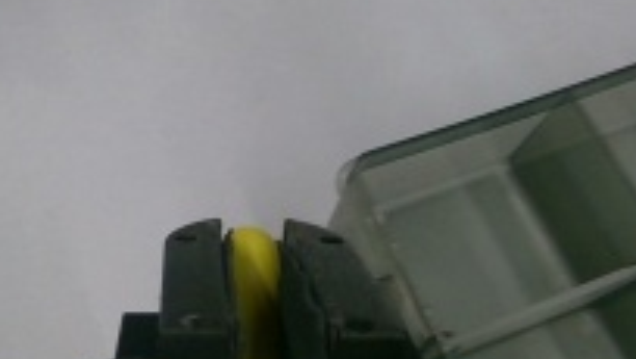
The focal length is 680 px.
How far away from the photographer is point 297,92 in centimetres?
23.1

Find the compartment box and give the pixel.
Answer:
(615,273)

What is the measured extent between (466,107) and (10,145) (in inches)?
5.89

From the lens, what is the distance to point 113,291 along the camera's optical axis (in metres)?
0.189

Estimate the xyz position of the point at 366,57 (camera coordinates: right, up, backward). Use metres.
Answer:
(0.015, 0.041, -0.243)

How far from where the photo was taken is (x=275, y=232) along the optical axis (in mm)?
206

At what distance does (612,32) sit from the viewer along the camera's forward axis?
10.44 inches

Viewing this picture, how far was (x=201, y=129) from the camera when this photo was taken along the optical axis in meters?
0.218

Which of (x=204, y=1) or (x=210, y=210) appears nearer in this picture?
(x=210, y=210)

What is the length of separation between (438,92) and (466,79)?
1.2 centimetres

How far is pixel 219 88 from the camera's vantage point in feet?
0.743

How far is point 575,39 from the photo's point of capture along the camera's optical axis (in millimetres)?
261

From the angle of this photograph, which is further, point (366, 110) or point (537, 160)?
point (366, 110)

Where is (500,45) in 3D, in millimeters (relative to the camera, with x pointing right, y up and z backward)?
(61, 46, -254)

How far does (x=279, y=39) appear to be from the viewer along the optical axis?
0.788 ft

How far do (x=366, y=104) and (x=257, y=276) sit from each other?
152 millimetres

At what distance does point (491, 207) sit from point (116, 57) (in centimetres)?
13.0
